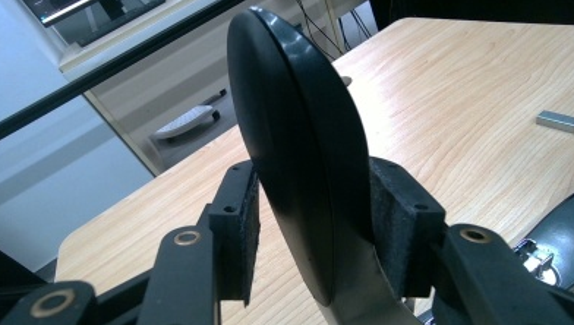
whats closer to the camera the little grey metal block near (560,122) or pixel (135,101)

the little grey metal block near (560,122)

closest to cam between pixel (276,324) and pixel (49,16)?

pixel (276,324)

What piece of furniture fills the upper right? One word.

Table

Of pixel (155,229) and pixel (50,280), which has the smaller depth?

pixel (155,229)

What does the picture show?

A black gripper holds a smooth, curved black object upright in front of a light wood-grain table, with a pale floor or wall and some cables behind it.

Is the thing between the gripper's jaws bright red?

No, the thing between the gripper's jaws is black.

